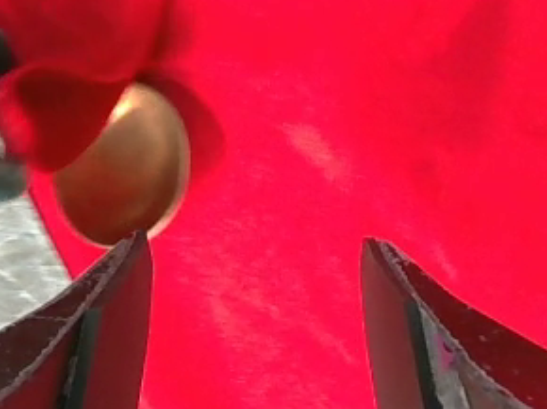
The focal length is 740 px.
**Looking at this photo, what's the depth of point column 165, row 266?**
approx. 24.9 centimetres

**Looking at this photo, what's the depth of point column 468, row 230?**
approx. 21.9 centimetres

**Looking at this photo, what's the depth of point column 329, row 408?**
approx. 25.3 centimetres

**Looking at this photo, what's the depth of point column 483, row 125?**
approx. 20.7 centimetres

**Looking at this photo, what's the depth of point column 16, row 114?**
approx. 18.7 centimetres

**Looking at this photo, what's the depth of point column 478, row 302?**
approx. 22.7 centimetres

